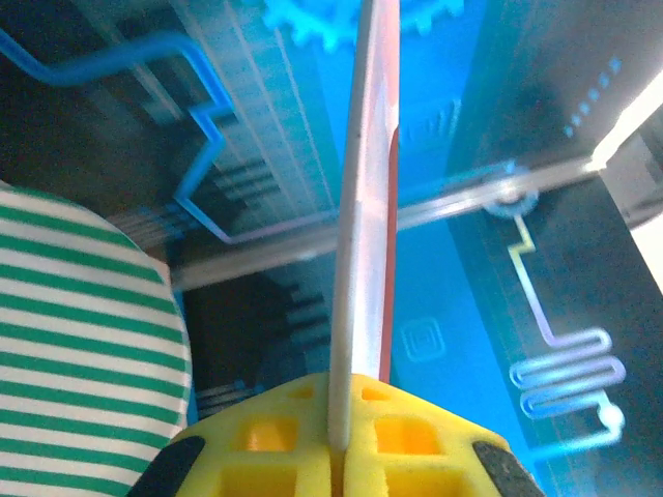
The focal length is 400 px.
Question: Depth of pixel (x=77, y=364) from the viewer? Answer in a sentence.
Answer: Looking through the camera, pixel (x=77, y=364) is about 0.275 metres away.

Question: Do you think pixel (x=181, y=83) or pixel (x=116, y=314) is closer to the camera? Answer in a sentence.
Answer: Of pixel (x=181, y=83) and pixel (x=116, y=314), the one in front from the camera's view is pixel (x=116, y=314).

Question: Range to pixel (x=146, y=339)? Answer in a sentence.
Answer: The z-distance from the camera to pixel (x=146, y=339) is 0.281 metres.

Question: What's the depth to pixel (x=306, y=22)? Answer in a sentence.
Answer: Along the camera's viewing axis, pixel (x=306, y=22) is 0.393 metres out.

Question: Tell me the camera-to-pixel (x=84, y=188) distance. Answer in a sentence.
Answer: Pixel (x=84, y=188) appears at a camera distance of 0.542 metres.

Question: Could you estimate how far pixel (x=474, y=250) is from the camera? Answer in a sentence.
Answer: Along the camera's viewing axis, pixel (x=474, y=250) is 0.836 metres out.

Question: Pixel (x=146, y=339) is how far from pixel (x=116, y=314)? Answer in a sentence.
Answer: From pixel (x=116, y=314) to pixel (x=146, y=339) it is 0.027 metres.

